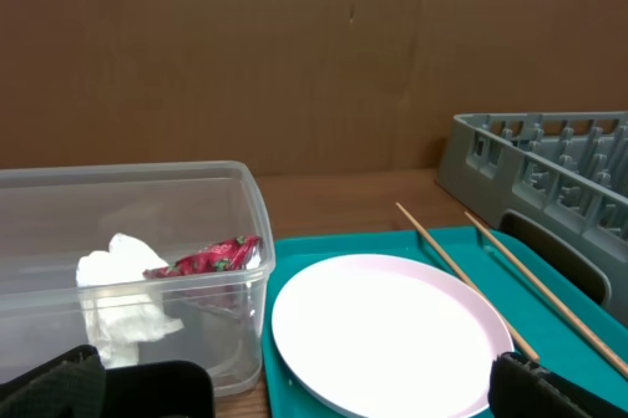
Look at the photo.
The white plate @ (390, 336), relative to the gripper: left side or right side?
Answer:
right
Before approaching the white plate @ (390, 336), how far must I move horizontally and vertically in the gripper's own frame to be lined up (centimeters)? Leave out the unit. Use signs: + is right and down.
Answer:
[7.5, 15.6]
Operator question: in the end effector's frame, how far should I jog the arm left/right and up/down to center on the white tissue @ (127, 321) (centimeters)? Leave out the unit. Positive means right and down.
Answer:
[-10.1, 8.4]
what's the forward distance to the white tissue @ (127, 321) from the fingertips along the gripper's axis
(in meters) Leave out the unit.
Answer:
0.118
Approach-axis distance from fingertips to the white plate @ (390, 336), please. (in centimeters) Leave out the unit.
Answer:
18.7
